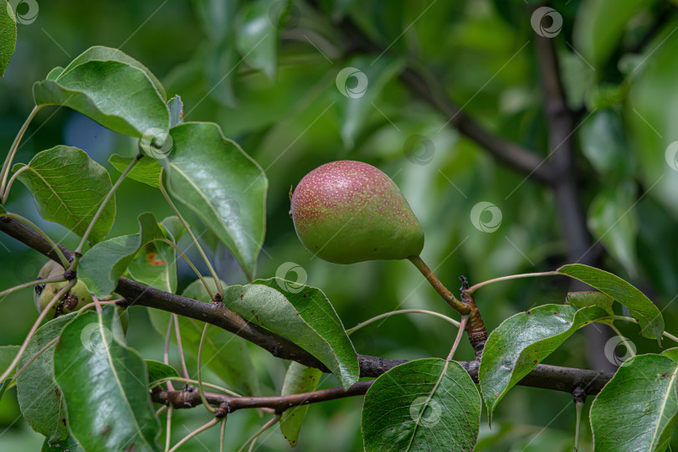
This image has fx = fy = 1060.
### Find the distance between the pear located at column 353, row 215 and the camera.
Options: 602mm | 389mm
389mm

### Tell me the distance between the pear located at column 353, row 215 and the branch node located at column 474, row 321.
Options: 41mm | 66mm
66mm

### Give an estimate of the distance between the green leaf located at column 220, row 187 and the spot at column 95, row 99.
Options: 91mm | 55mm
55mm

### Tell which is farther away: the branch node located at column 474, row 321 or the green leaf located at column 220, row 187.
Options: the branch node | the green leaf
the branch node

